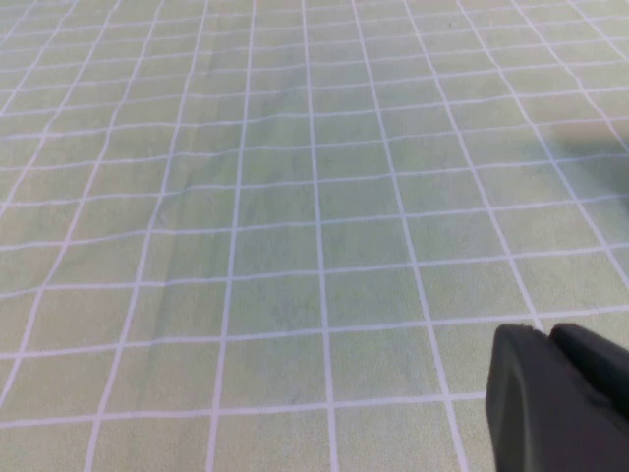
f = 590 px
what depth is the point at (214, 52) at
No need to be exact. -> I'd estimate 53 cm.
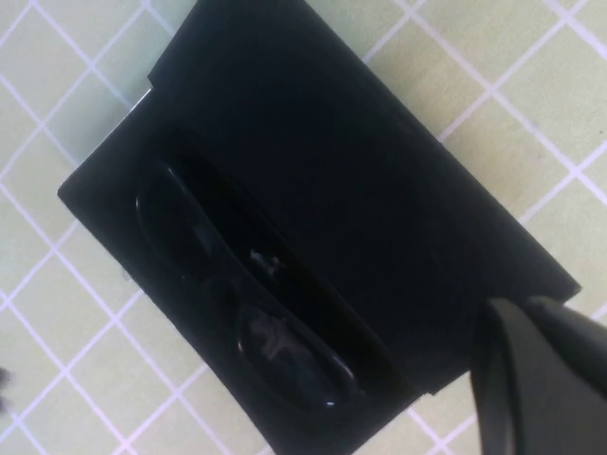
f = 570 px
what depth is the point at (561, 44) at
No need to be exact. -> I'd estimate 24 cm.
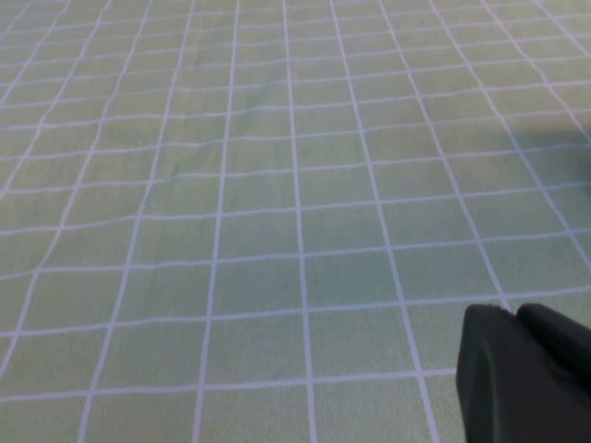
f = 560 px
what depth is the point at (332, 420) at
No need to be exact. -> I'd estimate 24 cm.
